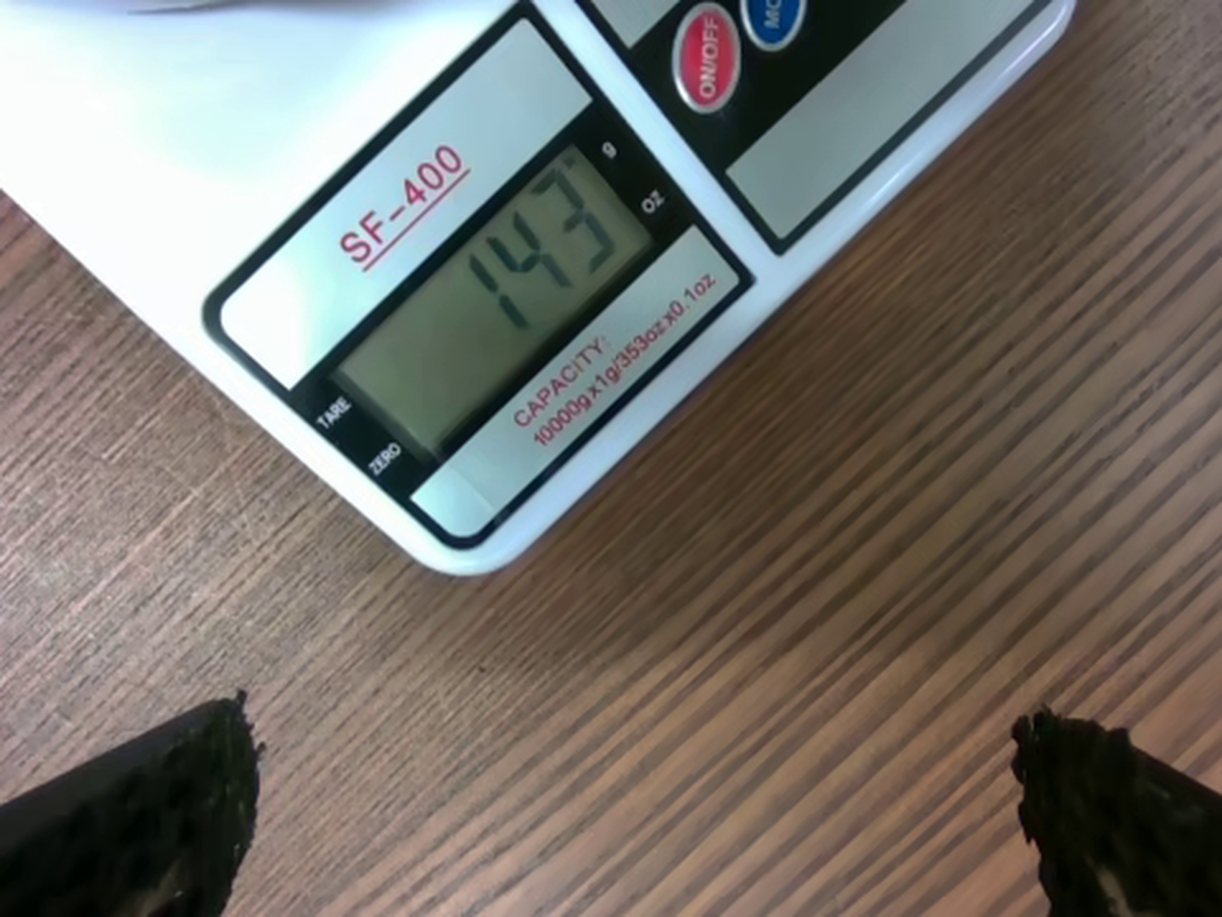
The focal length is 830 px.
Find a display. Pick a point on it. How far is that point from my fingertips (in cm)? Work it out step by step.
Where the fingertips would meet: at (653, 753), depth ≈ 9.5 cm
Display: at (551, 250), depth ≈ 13.0 cm
Ahead = object depth − fingertip depth = 13.0 − 9.5 = 3.5 cm
Right of the fingertips ≈ -1.6 cm
Down from the fingertips ≈ -6.7 cm
Total distance = √(ahead² + right² + down²) = √(3.5² + (-1.6)² + (-6.7)²) = 7.7 cm
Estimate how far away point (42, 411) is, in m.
0.141
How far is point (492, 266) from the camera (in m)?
0.128
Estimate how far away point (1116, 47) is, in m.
0.157
